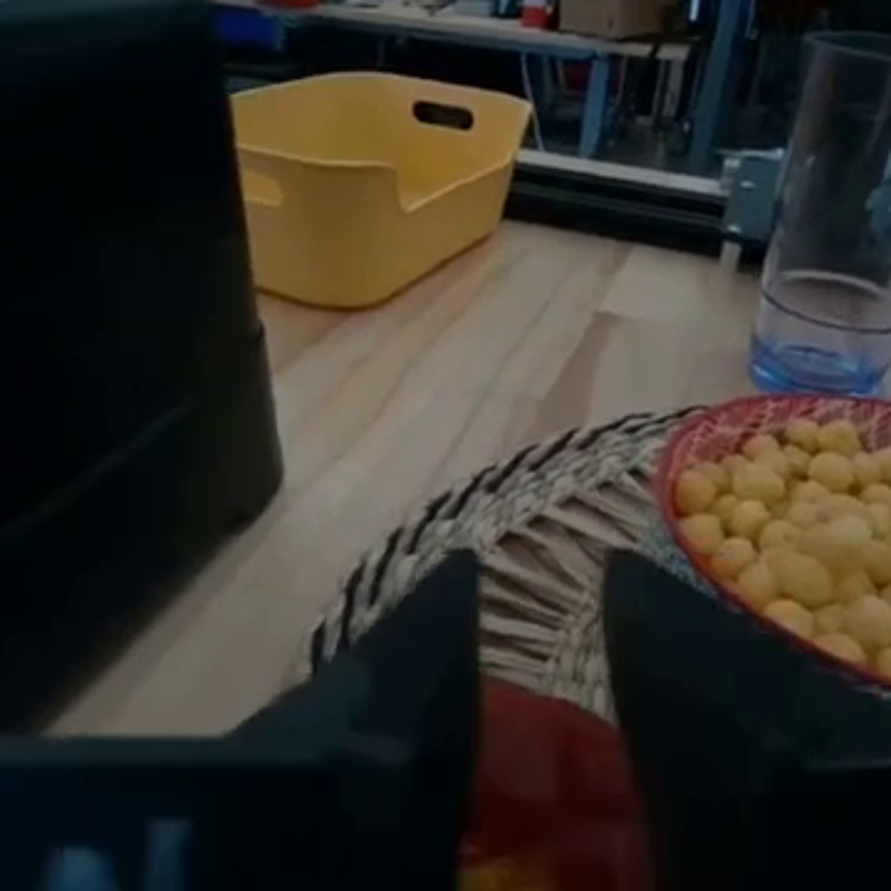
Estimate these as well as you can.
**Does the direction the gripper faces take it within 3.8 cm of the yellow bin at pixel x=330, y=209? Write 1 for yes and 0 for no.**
0

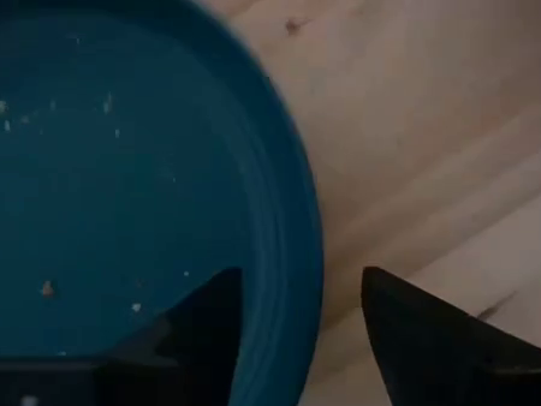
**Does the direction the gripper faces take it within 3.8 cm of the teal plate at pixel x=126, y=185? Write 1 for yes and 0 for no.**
0

